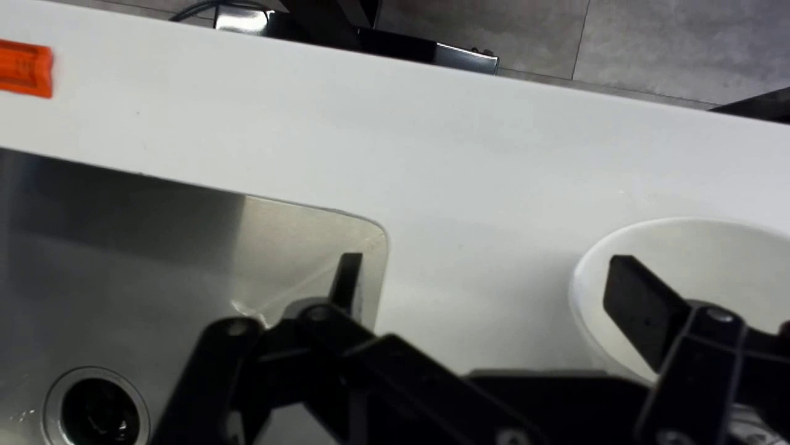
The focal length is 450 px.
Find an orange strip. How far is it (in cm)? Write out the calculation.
Pixel: (24, 67)
Endpoints: (22, 93), (29, 43)
Span in pixels = √((29 − 22)² + (93 − 43)²) = 50 px
True span ≈ 2.8 cm
Distance from the camera = focal length × true span / span in pixels = 450 × 2.8 / 50 = 25.2 cm
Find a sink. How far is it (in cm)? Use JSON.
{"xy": [296, 248], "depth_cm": 42.1}
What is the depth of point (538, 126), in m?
0.238
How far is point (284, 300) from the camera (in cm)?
43.0
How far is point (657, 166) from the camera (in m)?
0.233
